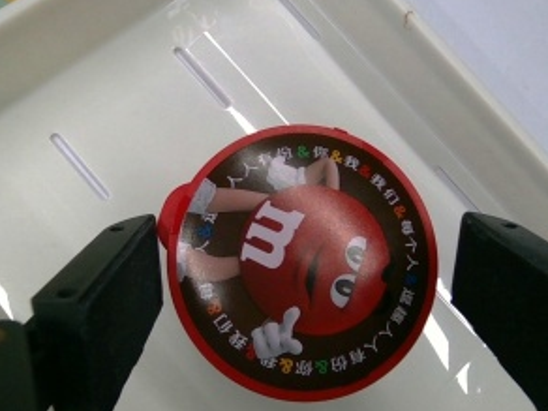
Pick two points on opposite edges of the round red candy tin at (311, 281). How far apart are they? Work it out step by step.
True size: about 6.4 cm
Edges: (241, 139), (364, 386)
Size in the image = sqrt((364 - 241)^2 + (386 - 139)^2) = 276 px
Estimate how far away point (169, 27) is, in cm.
18.2
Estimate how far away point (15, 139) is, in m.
0.16
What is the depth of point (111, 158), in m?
0.17
